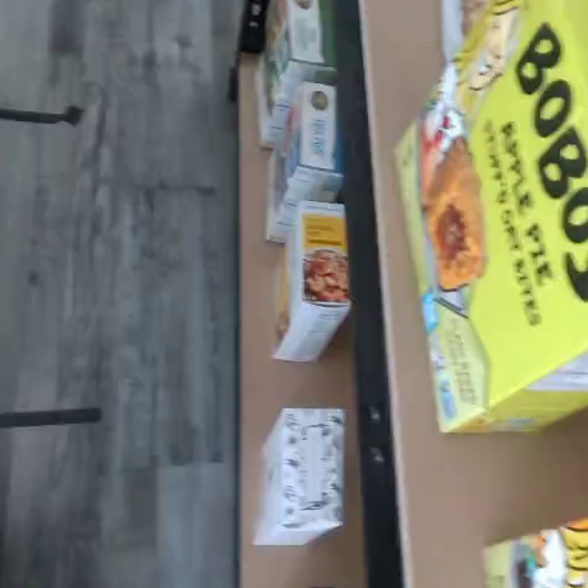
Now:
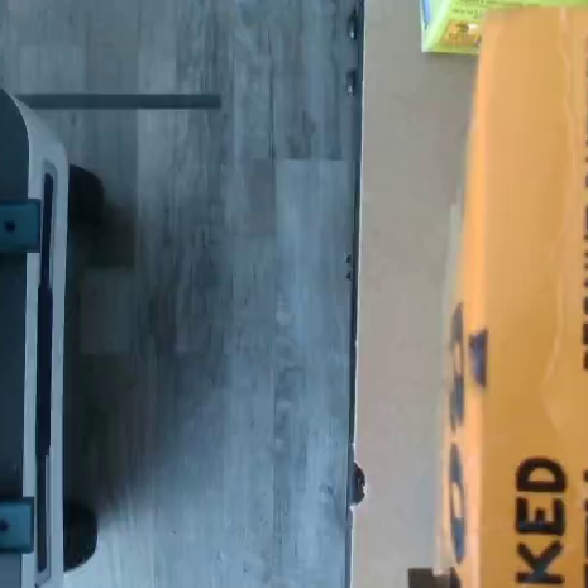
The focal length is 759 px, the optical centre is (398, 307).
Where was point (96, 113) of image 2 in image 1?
out of view
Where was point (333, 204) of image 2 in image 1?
[215, 507]
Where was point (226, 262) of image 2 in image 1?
[102, 579]
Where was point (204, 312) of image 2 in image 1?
out of view
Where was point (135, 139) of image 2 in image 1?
[9, 457]
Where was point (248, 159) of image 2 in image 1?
[128, 470]
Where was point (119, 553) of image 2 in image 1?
out of view
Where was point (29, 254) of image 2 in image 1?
out of view
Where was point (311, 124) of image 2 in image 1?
[193, 431]
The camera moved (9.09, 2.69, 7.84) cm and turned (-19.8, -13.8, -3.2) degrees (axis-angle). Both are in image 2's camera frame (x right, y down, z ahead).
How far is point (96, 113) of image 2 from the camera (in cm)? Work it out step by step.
Same point in image 1: out of view, so can't triangulate
Depth by eye ≈ 96.6 cm
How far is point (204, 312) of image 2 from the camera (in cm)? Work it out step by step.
Same point in image 1: out of view, so can't triangulate
Depth by eye ≈ 95.7 cm
